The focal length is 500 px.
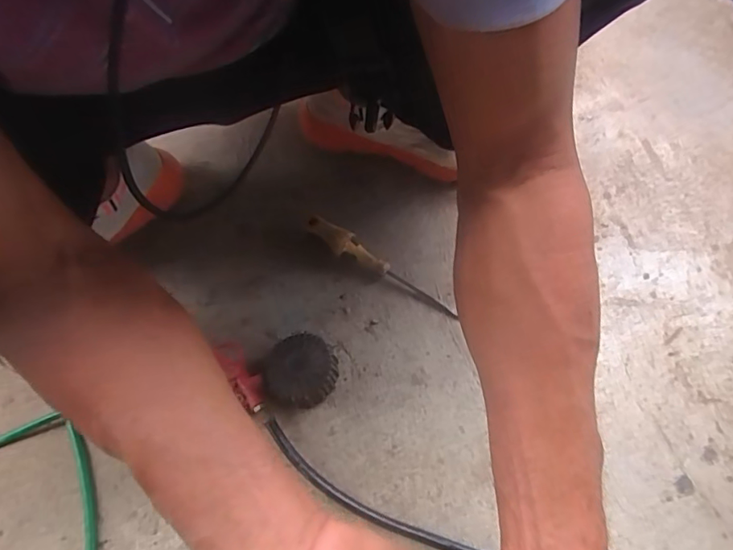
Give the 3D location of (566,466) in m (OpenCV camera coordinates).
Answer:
(0.112, 0.107, 0.277)

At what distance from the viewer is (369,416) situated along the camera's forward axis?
503 millimetres

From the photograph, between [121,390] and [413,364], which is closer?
[121,390]

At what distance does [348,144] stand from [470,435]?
39.7cm

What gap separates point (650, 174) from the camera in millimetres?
608

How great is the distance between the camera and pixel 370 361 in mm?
529

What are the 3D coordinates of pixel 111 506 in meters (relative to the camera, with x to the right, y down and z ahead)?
(-0.246, 0.224, 0.494)

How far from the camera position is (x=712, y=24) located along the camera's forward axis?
751 mm

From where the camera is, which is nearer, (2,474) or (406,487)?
(406,487)

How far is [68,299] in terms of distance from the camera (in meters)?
0.304

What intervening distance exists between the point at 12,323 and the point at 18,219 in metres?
0.060

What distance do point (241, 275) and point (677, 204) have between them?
0.525 meters

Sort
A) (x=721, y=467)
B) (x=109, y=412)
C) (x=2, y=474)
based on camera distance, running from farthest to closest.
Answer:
(x=2, y=474) > (x=721, y=467) > (x=109, y=412)

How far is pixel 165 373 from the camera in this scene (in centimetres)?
31.1

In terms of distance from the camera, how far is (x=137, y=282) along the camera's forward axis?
338 millimetres

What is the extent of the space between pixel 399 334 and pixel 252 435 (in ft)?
0.833

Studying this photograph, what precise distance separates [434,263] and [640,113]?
37.3 cm

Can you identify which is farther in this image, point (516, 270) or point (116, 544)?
point (116, 544)

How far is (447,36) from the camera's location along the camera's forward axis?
0.890 feet

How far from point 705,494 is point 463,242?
1.140ft

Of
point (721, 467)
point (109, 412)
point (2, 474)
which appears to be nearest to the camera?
point (109, 412)

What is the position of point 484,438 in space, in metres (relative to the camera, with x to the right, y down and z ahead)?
(0.116, 0.160, 0.487)

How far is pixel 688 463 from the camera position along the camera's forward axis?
45.8 centimetres
